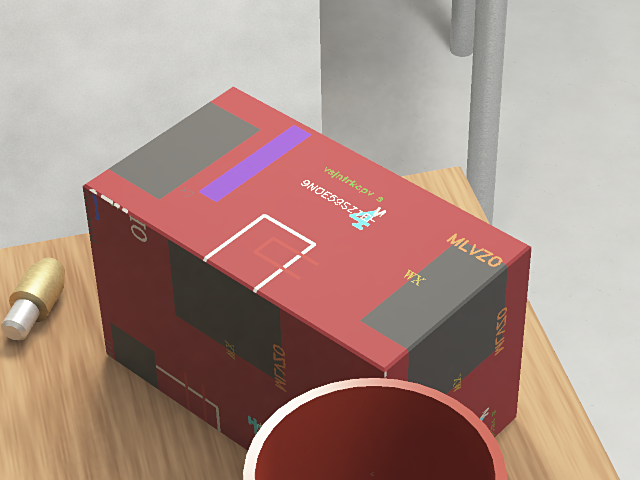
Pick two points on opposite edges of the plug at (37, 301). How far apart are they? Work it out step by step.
True span ≈ 1.5 cm
Endpoints: (15, 288), (50, 309)
Span in pixels = √((50 − 15)² + (309 − 288)²) = 41 px
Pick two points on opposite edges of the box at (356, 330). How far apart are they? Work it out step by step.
True span ≈ 16.4 cm
Endpoints: (85, 185), (515, 416)
Span in pixels = √((515 − 85)² + (416 − 185)²) = 488 px
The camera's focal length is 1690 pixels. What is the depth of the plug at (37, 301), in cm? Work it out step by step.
Distance from the camera = focal length × true span / span in pixels = 1690 × 1.5 / 41 = 61.8 cm
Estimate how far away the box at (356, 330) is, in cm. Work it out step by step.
Distance from the camera = focal length × true span / span in pixels = 1690 × 16.4 / 488 = 56.8 cm
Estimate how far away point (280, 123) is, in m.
0.573
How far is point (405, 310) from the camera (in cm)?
50.5
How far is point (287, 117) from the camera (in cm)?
57.6
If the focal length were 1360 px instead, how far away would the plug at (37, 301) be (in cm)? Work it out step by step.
Distance from the camera = focal length × true span / span in pixels = 1360 × 1.5 / 41 = 49.8 cm
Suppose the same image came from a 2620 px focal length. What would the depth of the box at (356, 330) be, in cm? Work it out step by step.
Distance from the camera = focal length × true span / span in pixels = 2620 × 16.4 / 488 = 88.0 cm
